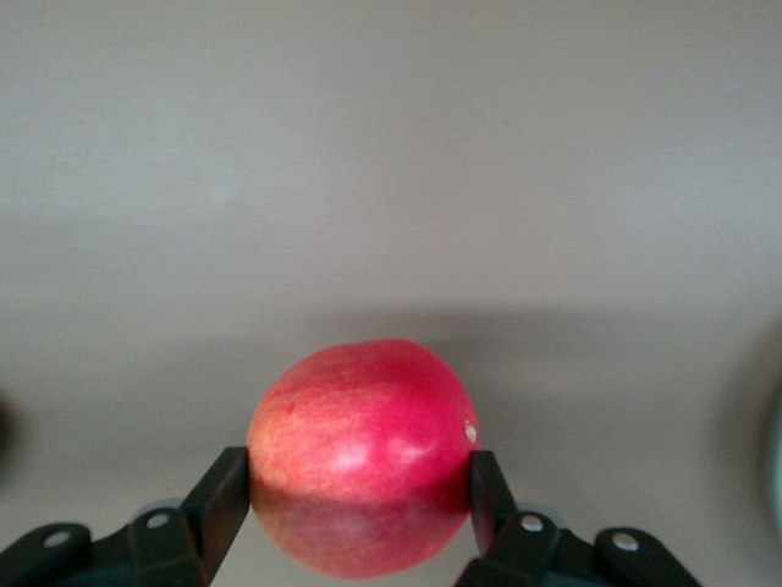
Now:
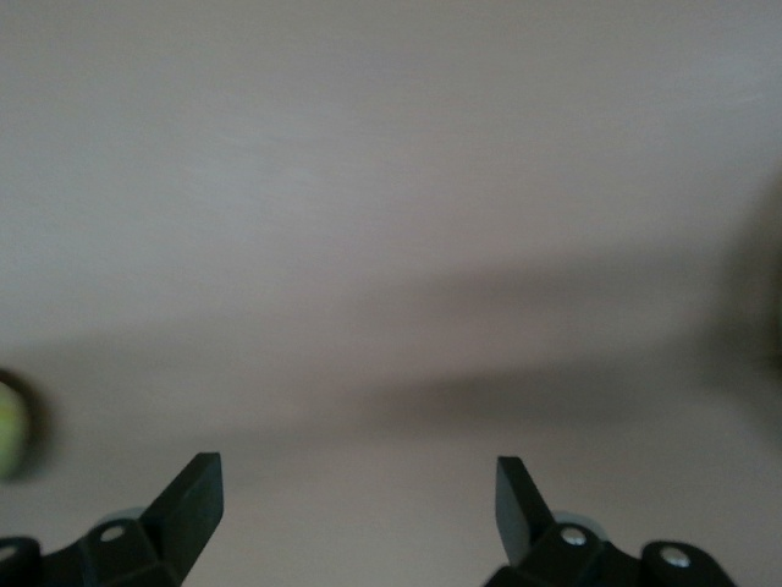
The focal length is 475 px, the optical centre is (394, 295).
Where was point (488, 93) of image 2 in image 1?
[553, 194]
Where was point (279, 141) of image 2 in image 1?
[345, 194]
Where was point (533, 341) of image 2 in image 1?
[550, 432]
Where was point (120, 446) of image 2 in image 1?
[94, 481]
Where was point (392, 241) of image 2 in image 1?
[438, 314]
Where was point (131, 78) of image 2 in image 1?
[203, 97]
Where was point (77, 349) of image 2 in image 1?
[70, 366]
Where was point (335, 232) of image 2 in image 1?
[383, 295]
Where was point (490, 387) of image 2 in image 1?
[502, 469]
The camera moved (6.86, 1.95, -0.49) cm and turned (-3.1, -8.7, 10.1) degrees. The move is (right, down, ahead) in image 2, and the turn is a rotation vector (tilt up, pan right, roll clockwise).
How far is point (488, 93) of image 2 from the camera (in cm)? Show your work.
Same point in image 1: (553, 194)
Lens distortion: small
Corrected for the turn = (553, 194) rotated by (3.1, 8.7, -10.1) degrees = (616, 124)
Disparity in x = 616 - 488 = 128 px
Pixels from centre = 616 - 394 = 222 px
Depth = (focal length * move right - pixels from centre * move ahead) / disparity = (475 * 6.86 - 222 * (-0.49)) / 128 = (3258.5 - (-108.78)) / 128 = 3367.28 / 128 = 26.3 cm
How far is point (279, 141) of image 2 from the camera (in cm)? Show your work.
Same point in image 1: (345, 194)
Lens distortion: small
Corrected for the turn = (345, 194) rotated by (3.1, 8.7, -10.1) degrees = (397, 172)
Disparity in x = 397 - 279 = 118 px
Pixels from centre = 397 - 394 = 3 px
Depth = (focal length * move right - pixels from centre * move ahead) / disparity = (475 * 6.86 - 3 * (-0.49)) / 118 = (3258.5 - (-1.47)) / 118 = 3259.97 / 118 = 27.6 cm
